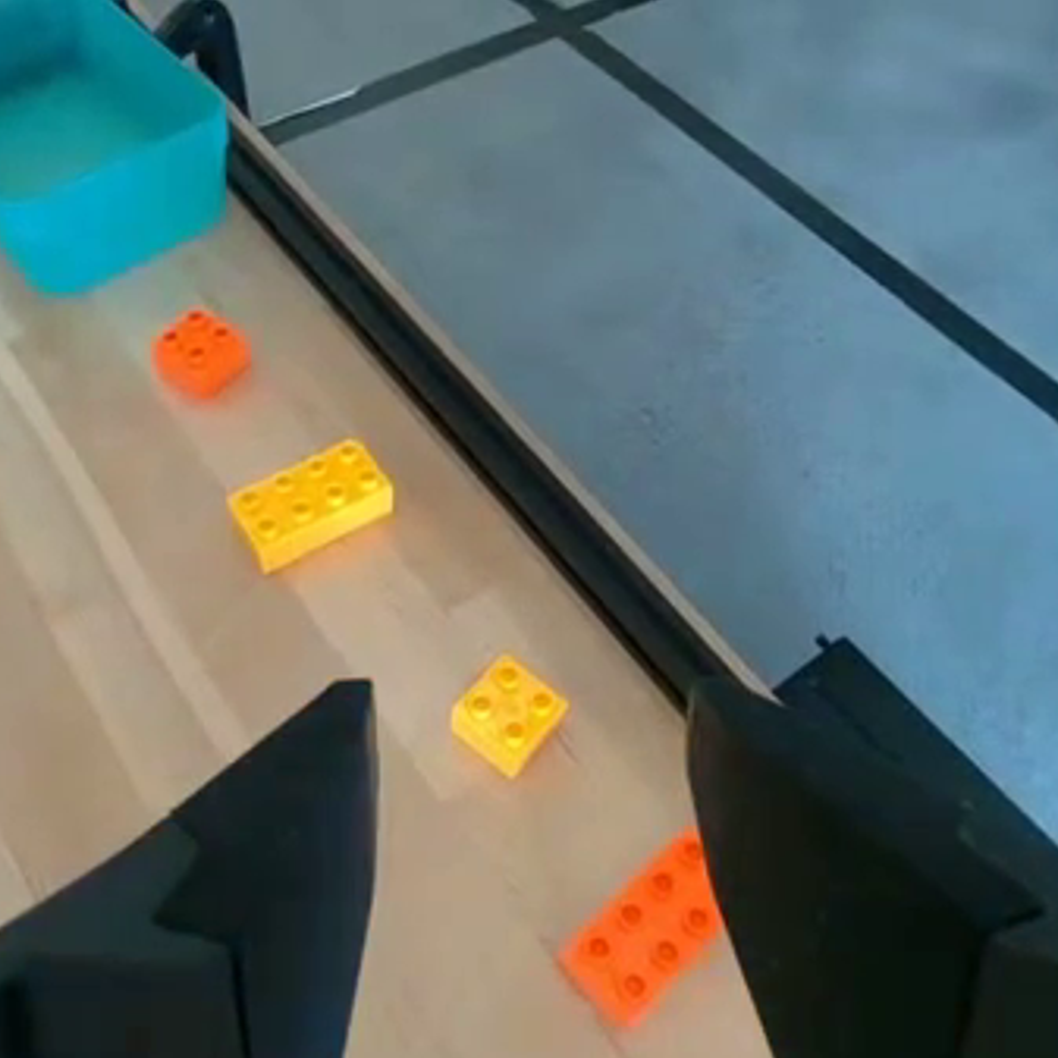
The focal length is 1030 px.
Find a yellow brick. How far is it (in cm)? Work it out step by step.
Location: (331, 494)
Opposite edges: (247, 535), (378, 468)
Size in pixels = √((378 − 247)² + (535 − 468)²) = 147 px
Physical size ≈ 6.4 cm
Depth = focal length × physical size ÷ size in pixels = 1030 × 6.4 ÷ 147 = 44.8 cm
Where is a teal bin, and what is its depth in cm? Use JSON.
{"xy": [64, 124], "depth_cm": 59.0}
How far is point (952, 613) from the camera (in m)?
1.371
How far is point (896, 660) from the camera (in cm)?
133.0
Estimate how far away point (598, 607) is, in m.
0.437
